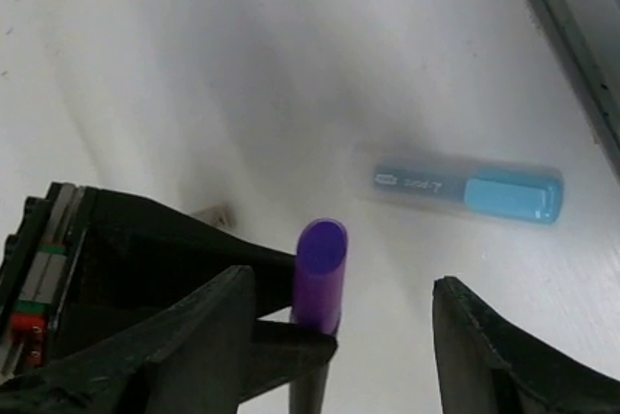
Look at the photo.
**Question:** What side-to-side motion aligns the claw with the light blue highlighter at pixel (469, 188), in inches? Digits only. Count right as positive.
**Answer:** 2.3

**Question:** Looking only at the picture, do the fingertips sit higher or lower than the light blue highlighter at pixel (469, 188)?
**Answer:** lower

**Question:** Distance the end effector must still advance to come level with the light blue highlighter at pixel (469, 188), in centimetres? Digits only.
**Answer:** 11.3

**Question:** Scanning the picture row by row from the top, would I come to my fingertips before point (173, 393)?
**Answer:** yes

